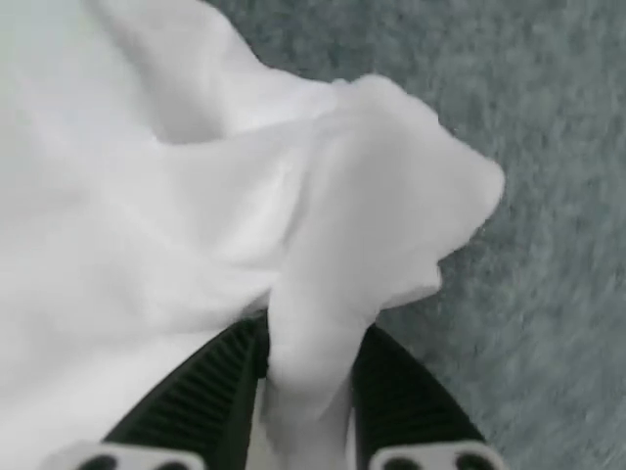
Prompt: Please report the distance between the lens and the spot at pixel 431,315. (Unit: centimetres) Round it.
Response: The spot at pixel 431,315 sits about 18 cm away.

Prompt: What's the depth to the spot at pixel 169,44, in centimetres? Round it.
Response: The depth is 10 cm.

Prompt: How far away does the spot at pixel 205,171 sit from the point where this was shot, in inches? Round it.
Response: Roughly 4 in from the viewpoint.

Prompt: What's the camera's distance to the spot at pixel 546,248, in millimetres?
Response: 185 mm or so.

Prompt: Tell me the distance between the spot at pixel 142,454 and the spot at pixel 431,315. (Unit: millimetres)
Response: approx 128 mm

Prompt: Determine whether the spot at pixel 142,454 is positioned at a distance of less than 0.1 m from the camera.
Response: Yep.

